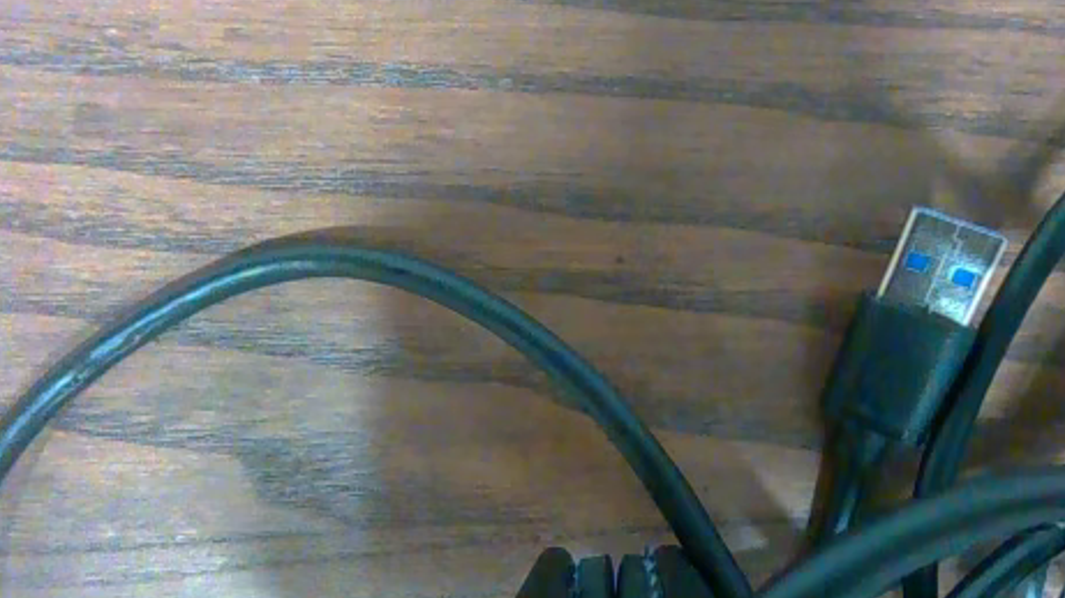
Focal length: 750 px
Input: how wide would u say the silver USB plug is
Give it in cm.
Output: 1.3 cm
